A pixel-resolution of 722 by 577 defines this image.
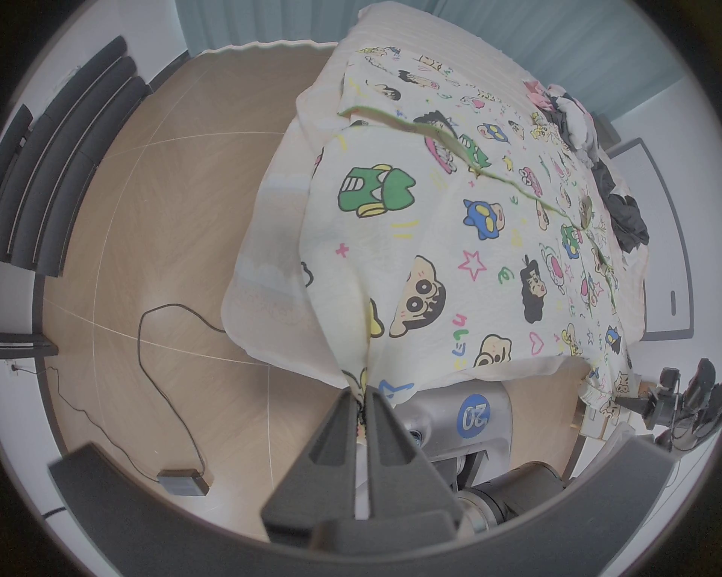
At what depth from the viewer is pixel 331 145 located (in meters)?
0.13

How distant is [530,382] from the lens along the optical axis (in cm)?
67.5

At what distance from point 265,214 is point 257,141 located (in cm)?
71.7

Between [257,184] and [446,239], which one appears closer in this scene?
[446,239]

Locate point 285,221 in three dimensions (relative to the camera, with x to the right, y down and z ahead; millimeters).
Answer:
(-54, -49, 132)

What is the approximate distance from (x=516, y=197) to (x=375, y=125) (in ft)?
0.57

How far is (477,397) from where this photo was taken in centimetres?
34.5

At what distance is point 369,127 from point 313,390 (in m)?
0.58

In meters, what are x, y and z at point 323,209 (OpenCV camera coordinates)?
(-0.023, -0.050, 0.116)

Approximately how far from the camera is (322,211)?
0.381ft

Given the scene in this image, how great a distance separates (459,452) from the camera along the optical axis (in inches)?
12.29

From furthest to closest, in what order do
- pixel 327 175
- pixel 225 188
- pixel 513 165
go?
pixel 225 188
pixel 513 165
pixel 327 175

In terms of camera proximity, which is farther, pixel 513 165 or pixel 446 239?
pixel 513 165

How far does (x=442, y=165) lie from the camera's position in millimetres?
134

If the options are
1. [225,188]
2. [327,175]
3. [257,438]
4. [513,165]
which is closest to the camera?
[327,175]

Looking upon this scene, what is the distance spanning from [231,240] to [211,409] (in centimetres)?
52.0

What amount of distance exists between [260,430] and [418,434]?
1.505 feet

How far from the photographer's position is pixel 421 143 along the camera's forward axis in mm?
128

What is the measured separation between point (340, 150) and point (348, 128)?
29 mm

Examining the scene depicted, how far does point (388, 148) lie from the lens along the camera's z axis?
4.85 inches

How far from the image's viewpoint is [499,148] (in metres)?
0.18

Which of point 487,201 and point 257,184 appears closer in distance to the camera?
point 487,201

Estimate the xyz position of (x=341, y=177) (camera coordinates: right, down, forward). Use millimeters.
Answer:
(-12, -74, 118)
